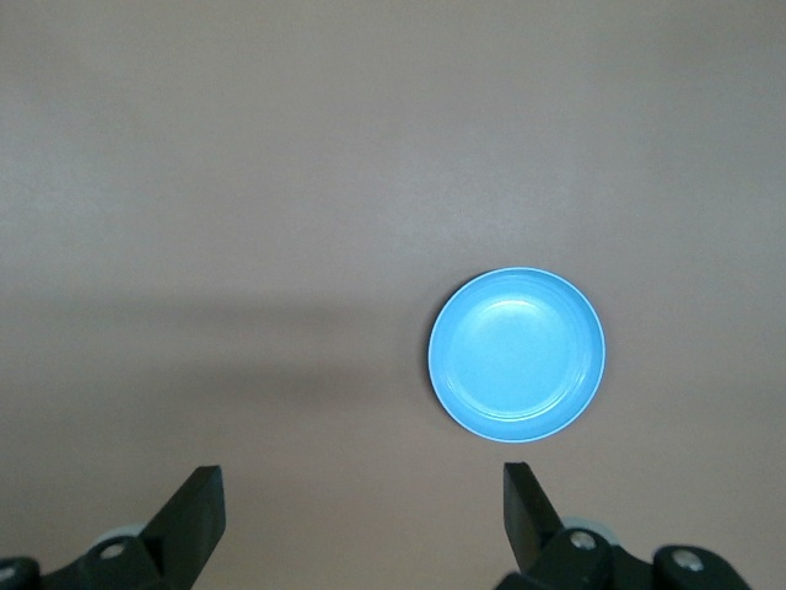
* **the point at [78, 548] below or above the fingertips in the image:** below
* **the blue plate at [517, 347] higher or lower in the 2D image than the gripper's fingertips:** higher
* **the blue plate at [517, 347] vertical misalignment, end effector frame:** down: 4.1 centimetres
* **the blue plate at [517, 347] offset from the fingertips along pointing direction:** 37.5 centimetres
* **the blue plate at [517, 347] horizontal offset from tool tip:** right: 15.3 centimetres
